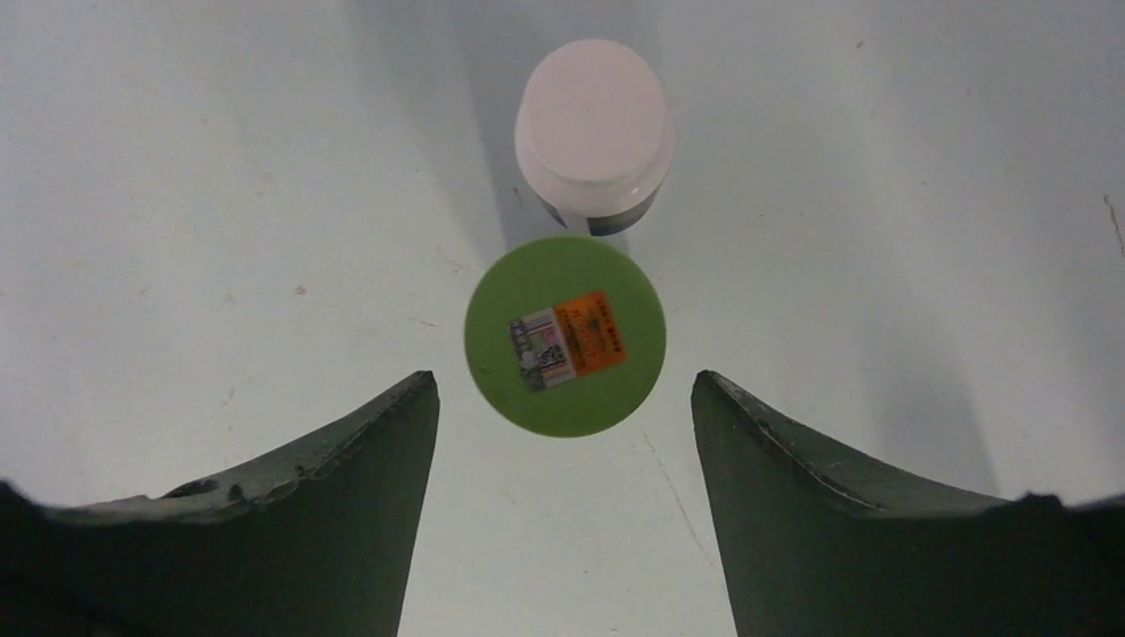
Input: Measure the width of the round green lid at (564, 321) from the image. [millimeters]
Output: 48 millimeters
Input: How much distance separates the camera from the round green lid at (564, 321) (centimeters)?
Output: 13.6 centimeters
